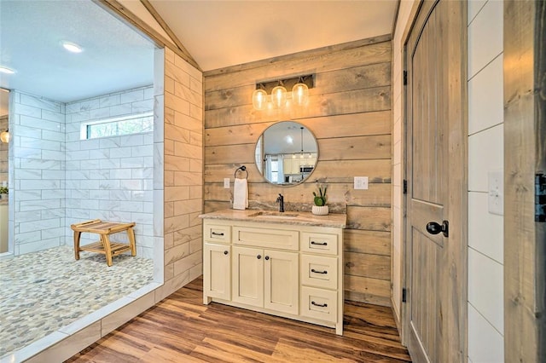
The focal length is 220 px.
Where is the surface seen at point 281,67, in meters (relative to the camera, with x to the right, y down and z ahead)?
(0.09, -1.22, 2.38)

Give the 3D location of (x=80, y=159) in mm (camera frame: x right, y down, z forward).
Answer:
(-3222, -364, 3699)

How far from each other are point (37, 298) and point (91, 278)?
46 centimetres

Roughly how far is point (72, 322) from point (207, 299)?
0.97 metres

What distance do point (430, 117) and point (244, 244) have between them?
1588mm

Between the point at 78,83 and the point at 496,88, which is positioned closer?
the point at 496,88

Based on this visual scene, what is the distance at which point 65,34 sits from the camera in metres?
2.16

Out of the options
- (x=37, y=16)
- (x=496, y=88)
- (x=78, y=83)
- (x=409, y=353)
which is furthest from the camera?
(x=78, y=83)

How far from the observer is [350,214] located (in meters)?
2.14

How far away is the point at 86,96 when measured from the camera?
362 cm

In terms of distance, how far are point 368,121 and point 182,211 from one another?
2.11 meters

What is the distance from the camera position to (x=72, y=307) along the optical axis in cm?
191

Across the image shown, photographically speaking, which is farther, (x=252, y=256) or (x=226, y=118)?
(x=226, y=118)

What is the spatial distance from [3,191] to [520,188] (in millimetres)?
5684

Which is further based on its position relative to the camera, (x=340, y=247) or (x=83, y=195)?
(x=83, y=195)

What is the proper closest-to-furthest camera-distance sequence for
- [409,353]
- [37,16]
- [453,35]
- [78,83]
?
[453,35]
[409,353]
[37,16]
[78,83]

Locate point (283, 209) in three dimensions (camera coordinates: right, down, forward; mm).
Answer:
(111, 290, 2307)

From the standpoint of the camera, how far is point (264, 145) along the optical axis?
243cm

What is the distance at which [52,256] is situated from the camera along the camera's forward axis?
324cm

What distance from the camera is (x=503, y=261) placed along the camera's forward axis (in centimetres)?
56

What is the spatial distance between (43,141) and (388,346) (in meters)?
5.28

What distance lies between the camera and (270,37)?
7.13ft

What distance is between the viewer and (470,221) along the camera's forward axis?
0.74 m
